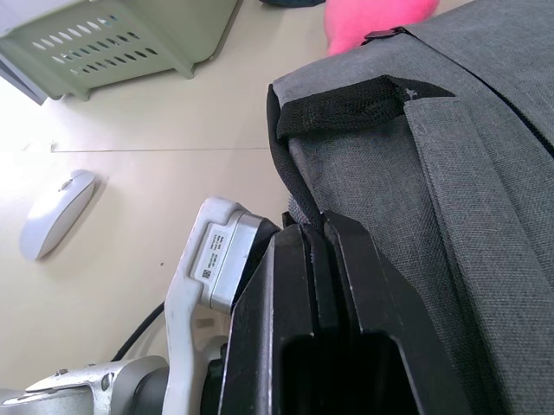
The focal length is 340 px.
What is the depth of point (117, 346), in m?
0.245
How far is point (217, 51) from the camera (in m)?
0.410
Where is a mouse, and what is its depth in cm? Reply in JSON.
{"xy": [53, 215], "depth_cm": 34.0}
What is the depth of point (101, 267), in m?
0.298
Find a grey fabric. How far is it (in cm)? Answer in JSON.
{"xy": [448, 183], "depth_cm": 9.7}
